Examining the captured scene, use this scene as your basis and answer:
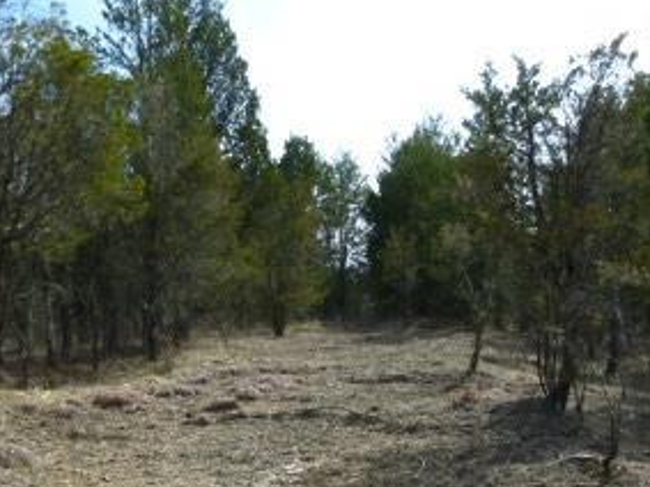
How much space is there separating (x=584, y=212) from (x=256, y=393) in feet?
23.6

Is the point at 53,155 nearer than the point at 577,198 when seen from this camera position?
No

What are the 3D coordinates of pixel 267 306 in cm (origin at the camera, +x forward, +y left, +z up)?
(4349, 256, -284)

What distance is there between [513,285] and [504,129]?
8.13ft

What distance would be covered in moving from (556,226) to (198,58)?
2359 cm

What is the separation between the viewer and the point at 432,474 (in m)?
12.0

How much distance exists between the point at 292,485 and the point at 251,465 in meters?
1.43

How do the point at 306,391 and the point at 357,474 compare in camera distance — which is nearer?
the point at 357,474

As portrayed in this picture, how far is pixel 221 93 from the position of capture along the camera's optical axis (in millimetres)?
38415

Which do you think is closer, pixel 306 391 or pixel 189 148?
pixel 306 391

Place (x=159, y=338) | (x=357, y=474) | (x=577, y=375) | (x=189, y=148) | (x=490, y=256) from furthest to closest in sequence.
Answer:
(x=159, y=338) > (x=189, y=148) > (x=490, y=256) > (x=577, y=375) > (x=357, y=474)

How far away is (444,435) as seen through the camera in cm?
1429

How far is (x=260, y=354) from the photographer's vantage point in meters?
29.3

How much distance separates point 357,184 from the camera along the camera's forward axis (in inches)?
2203

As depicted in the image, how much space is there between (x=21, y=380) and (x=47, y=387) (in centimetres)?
156

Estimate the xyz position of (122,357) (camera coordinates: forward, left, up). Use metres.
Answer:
(31.69, 6.62, -3.73)

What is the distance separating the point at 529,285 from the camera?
15.5m

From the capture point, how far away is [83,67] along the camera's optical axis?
20.8 m

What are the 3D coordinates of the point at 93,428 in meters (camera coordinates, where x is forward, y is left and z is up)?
(15.55, 3.76, -2.99)

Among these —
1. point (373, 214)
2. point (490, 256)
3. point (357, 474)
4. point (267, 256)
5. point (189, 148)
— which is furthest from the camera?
point (373, 214)

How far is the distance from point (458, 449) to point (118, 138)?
38.4ft

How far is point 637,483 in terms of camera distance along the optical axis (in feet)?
36.5

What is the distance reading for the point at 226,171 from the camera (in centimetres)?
3051
